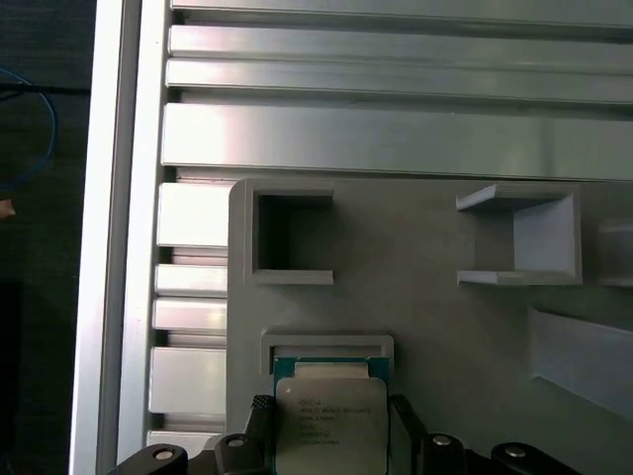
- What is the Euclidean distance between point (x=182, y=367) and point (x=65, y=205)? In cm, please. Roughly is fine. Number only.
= 107
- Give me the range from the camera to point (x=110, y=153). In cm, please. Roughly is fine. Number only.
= 19
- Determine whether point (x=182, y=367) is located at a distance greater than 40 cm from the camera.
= no
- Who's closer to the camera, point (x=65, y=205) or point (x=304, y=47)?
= point (x=304, y=47)
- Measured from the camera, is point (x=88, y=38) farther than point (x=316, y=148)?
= yes
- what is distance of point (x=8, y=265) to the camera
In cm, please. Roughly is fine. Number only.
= 104
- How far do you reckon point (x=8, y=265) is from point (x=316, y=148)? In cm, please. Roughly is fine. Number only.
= 119
